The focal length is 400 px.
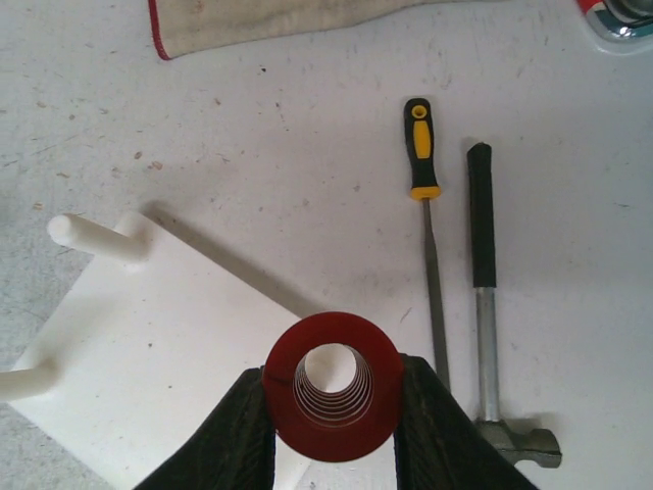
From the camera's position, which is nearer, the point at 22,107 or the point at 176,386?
the point at 176,386

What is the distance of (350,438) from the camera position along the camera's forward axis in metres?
0.081

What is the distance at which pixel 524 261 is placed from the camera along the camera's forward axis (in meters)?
0.223

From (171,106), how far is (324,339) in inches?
8.70

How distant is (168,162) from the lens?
9.63 inches

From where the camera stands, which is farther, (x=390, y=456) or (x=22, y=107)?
(x=22, y=107)

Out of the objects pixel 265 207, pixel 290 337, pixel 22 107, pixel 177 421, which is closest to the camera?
pixel 290 337

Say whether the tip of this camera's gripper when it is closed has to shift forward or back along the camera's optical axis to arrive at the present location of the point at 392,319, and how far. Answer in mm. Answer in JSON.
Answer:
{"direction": "forward", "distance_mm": 124}

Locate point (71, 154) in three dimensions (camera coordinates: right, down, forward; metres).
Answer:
(-0.159, -0.056, 0.248)

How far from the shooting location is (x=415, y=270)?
225 millimetres

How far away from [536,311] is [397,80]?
16.1 centimetres

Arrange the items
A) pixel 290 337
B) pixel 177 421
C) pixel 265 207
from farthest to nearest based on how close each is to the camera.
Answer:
pixel 265 207, pixel 177 421, pixel 290 337

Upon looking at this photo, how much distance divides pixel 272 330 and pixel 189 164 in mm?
114

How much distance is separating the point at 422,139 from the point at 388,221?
5.1cm

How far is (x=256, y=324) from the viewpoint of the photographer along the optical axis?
0.708ft

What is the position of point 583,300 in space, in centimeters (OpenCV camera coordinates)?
(14.4, 3.2, 21.8)

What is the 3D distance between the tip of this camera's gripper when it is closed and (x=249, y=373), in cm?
2.2

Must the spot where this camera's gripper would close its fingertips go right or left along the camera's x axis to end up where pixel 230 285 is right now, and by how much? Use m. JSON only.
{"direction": "left", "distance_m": 0.053}

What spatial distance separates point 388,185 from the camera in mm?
236

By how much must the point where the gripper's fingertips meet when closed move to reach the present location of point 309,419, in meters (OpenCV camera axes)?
(-0.004, 0.004, -0.013)

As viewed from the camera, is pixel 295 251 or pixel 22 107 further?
pixel 22 107

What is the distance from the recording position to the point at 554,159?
0.235 m

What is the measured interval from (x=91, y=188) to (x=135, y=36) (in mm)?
109

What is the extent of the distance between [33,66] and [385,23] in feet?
0.775

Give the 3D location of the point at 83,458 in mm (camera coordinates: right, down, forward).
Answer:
(-120, 108, 196)

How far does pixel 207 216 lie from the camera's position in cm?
23.6

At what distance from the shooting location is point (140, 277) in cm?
22.4
